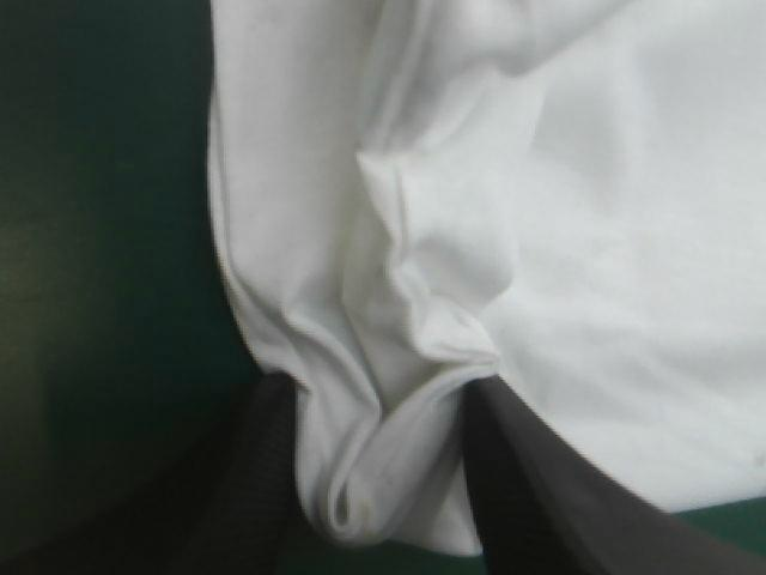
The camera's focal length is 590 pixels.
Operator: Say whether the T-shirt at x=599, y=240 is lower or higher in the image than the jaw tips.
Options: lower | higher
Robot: higher
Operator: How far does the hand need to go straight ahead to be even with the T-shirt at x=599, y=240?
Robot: 0.014 meters.
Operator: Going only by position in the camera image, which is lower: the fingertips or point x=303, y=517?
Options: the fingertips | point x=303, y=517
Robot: point x=303, y=517
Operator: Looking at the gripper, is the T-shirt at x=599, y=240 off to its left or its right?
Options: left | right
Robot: right
